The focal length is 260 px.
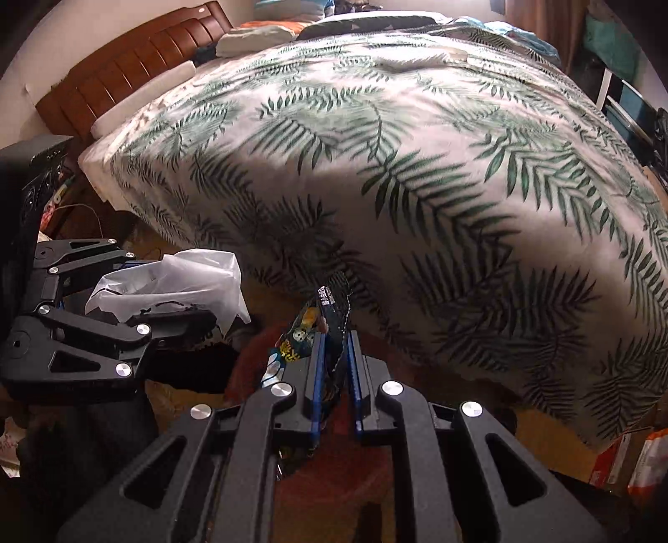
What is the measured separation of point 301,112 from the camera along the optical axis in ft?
0.752

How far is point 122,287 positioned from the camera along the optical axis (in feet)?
0.362

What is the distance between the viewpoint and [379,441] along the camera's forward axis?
64mm

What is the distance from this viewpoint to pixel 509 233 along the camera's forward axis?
0.416ft

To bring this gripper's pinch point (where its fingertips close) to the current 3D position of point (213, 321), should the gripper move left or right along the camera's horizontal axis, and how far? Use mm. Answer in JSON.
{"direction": "left", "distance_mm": 67}

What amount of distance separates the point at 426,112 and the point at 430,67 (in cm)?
22.2

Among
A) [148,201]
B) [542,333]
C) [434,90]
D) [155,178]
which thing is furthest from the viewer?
[148,201]

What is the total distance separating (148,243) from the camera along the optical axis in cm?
106.0

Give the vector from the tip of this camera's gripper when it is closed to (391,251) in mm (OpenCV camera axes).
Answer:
(44, -56, 59)

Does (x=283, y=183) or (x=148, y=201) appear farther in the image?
(x=148, y=201)

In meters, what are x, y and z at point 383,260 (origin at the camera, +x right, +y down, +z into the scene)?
(0.043, -0.013, 0.202)

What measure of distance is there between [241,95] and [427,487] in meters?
0.487

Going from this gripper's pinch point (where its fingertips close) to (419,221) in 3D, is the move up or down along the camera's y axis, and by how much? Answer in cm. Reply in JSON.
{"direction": "up", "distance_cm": 7.2}

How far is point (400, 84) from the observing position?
24.4 centimetres

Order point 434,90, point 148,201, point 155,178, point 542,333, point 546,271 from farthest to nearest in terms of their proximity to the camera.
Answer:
point 148,201 > point 155,178 > point 434,90 > point 542,333 > point 546,271

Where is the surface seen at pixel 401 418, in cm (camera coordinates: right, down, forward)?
(2.0, 4.0, 6.3)

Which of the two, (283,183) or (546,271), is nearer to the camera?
(546,271)

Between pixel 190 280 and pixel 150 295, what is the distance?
0.025 meters

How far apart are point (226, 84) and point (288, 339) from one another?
1.978 feet

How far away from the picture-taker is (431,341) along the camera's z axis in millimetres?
244

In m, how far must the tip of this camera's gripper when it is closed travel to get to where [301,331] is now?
0.021

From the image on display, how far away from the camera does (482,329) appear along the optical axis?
0.187 meters

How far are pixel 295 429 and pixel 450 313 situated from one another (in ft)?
0.560

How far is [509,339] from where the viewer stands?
0.176m

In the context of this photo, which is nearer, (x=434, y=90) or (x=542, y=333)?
(x=542, y=333)

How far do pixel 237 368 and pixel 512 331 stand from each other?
1.273 ft

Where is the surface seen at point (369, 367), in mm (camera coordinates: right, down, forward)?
(14, 33, 90)
